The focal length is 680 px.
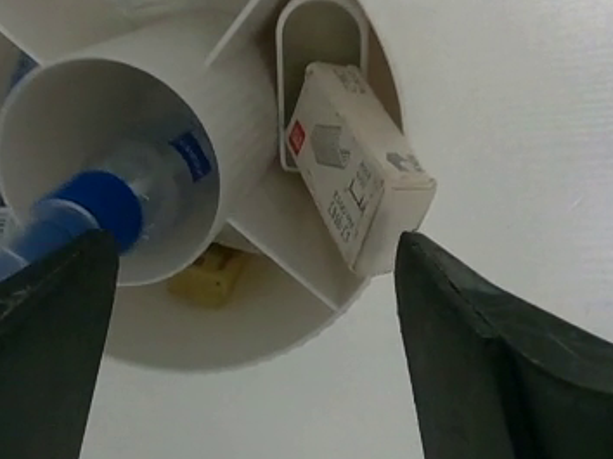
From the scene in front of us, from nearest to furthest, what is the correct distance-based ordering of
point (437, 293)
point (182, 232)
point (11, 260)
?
point (437, 293) → point (11, 260) → point (182, 232)

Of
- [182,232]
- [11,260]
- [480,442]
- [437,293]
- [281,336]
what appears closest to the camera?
[480,442]

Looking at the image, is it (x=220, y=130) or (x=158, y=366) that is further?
(x=158, y=366)

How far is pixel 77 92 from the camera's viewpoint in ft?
0.540

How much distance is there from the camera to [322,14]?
17.9cm

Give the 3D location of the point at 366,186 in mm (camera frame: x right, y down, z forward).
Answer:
(14, -10, 159)

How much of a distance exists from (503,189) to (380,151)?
0.402ft

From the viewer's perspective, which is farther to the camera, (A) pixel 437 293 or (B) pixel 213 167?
(B) pixel 213 167

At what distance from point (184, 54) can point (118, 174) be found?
1.32 inches

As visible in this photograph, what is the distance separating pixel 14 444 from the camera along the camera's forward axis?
0.316 ft

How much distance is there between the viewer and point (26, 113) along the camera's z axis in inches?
6.35

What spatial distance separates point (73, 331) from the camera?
122 mm

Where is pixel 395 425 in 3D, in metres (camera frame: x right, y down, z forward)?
(0.041, 0.089, 0.322)

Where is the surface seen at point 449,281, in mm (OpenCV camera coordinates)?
(23, 8, 110)

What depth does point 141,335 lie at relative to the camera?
22.4 cm

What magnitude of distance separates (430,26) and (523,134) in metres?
0.054

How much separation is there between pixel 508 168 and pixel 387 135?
0.113 metres

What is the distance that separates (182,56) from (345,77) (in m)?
0.046

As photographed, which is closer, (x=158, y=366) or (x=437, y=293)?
(x=437, y=293)

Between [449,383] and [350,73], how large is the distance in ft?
0.340

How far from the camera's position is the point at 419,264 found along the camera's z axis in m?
0.122

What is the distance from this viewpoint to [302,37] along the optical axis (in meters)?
0.185

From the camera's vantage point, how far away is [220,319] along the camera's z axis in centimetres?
22.3
